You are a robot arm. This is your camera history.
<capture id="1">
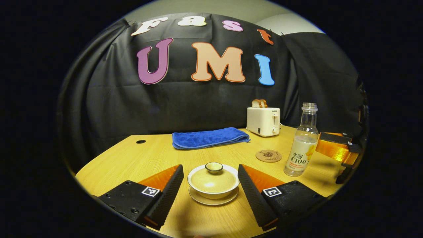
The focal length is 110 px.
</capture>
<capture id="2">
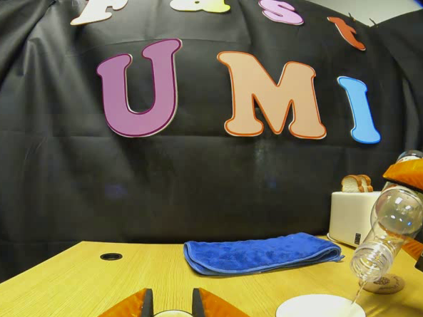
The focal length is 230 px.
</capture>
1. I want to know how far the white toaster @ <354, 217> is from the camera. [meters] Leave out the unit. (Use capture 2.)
0.493
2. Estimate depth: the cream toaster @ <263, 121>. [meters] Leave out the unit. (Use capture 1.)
0.465
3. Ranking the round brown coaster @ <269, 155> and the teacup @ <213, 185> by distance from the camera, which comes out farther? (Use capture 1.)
round brown coaster
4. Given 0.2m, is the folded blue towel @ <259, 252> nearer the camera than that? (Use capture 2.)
No
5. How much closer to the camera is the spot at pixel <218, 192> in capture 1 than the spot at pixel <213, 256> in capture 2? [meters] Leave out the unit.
0.309
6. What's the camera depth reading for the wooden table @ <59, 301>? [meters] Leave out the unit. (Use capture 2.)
0.199
